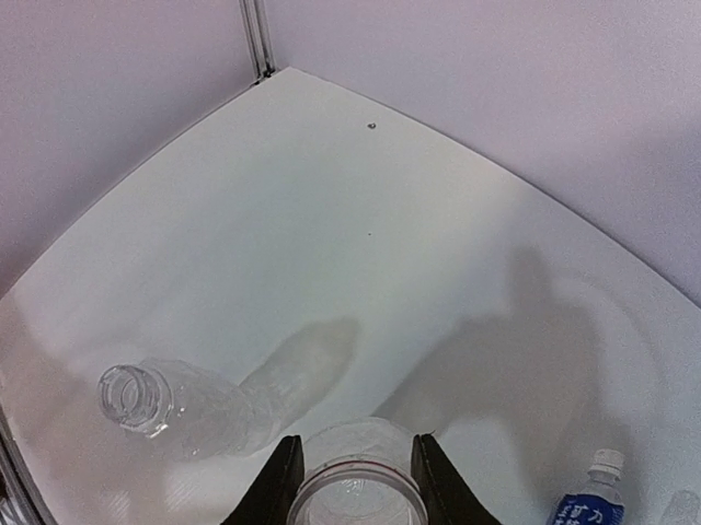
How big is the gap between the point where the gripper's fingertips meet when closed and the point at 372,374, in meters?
0.252

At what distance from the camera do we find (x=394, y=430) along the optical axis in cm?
30.9

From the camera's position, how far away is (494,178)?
46.2cm

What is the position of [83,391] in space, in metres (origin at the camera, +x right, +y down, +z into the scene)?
(-0.300, 0.145, 0.326)

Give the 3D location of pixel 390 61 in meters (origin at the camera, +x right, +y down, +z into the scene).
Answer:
(0.054, -0.280, 0.471)

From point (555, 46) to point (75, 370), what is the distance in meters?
0.637

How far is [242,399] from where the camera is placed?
0.328m

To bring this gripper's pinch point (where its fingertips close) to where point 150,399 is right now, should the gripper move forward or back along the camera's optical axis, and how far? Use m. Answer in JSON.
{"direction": "forward", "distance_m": 0.045}

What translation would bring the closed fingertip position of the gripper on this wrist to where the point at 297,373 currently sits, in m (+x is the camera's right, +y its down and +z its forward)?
(-0.053, 0.054, 0.248)

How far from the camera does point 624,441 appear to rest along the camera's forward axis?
283mm

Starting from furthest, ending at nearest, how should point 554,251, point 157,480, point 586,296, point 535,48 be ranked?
point 554,251 > point 586,296 > point 535,48 > point 157,480

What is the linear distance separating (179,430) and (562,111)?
1.724 feet

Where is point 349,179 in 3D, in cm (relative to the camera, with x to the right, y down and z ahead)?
(-0.3, -10.2, 46.4)

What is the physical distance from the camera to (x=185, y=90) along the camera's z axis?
55.8 cm

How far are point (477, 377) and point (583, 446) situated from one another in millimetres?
136

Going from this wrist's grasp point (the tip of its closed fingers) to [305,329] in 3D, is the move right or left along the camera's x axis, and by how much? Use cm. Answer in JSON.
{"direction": "left", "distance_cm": 4.8}

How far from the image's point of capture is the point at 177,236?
427 mm

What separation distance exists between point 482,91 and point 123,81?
51.4cm

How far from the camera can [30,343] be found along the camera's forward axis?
1.150 feet

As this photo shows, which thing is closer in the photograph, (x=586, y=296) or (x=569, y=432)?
(x=569, y=432)

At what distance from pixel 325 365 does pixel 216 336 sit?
0.117 meters

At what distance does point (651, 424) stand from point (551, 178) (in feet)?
1.063

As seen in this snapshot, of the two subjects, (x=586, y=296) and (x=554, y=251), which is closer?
(x=586, y=296)

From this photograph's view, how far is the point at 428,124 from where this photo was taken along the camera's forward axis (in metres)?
0.513

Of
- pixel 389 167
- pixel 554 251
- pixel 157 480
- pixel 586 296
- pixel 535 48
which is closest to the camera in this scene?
pixel 157 480

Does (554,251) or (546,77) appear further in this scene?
(554,251)

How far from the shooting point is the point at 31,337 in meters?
0.356
